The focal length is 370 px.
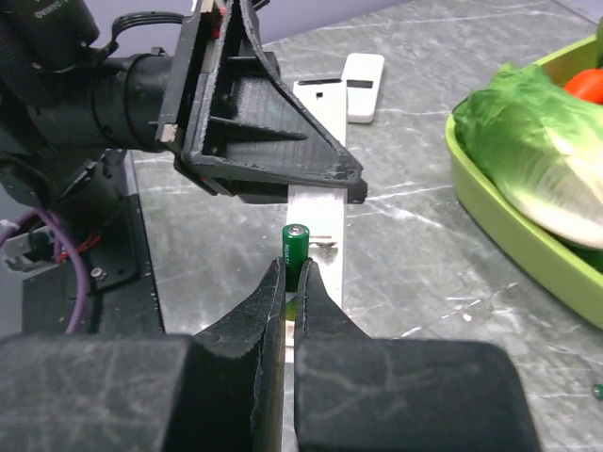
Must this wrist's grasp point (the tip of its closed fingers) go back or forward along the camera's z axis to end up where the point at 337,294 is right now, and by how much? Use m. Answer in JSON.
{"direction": "forward", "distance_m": 0.030}

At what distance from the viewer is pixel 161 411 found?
0.03 meters

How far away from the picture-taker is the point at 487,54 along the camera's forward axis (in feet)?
1.78

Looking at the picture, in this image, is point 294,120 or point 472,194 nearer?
point 294,120

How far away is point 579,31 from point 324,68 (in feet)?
1.29

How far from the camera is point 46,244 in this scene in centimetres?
40.3

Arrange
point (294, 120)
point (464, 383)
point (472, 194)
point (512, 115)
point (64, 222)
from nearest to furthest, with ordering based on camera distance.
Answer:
1. point (464, 383)
2. point (294, 120)
3. point (512, 115)
4. point (472, 194)
5. point (64, 222)

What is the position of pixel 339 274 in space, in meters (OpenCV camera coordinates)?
(0.015, 0.025, 0.182)

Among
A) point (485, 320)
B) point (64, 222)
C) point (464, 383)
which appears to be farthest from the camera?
point (64, 222)

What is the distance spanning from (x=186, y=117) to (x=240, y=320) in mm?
138

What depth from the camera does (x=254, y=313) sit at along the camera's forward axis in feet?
0.30

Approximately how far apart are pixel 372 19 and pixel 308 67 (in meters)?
0.17

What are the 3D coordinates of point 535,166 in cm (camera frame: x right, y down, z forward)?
(16.6, -4.2, 26.8)

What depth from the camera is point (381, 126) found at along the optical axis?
47.2 cm

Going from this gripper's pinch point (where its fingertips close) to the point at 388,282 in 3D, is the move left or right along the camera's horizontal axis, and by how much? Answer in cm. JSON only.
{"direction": "right", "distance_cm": 8.1}

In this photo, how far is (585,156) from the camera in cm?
25.1

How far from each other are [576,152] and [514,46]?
38.7 cm

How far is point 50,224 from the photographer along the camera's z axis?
14.20 inches

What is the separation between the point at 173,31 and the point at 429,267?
515mm

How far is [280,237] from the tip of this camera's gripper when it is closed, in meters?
0.24

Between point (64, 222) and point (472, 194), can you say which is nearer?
point (472, 194)

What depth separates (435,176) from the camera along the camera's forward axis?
419mm

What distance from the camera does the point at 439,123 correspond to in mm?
468

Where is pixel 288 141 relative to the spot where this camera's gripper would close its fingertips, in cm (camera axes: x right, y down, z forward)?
(-0.5, -6.1, 4.1)

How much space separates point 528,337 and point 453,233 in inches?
4.53

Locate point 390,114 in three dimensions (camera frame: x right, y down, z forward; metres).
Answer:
(0.107, -0.143, 0.484)

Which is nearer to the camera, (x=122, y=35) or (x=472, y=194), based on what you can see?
(x=472, y=194)
